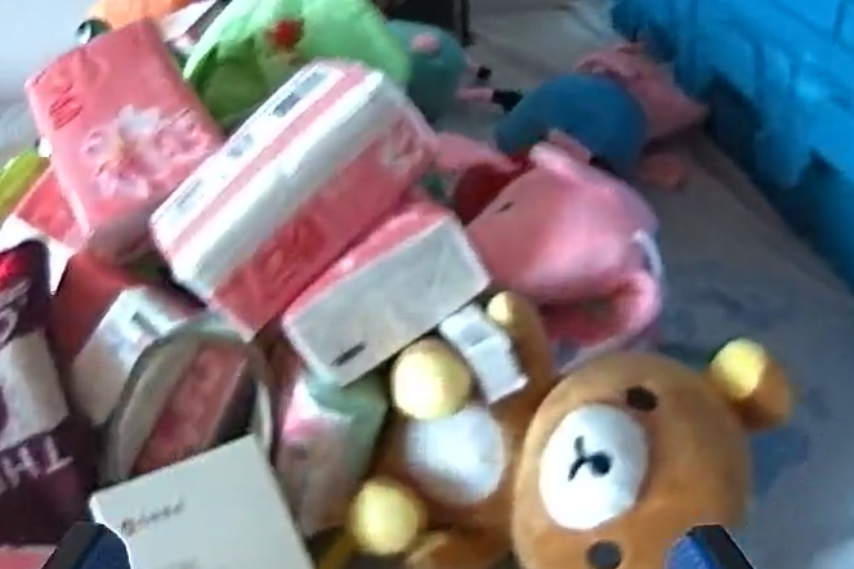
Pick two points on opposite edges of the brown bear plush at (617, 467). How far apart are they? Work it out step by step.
Real size ~ 15.6 cm
Edges: (397, 412), (745, 499)
Size in pixels = sqrt((745 - 397)**2 + (499 - 412)**2) = 359 px
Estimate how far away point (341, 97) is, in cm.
31.5
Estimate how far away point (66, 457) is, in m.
0.324
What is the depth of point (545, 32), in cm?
82.5
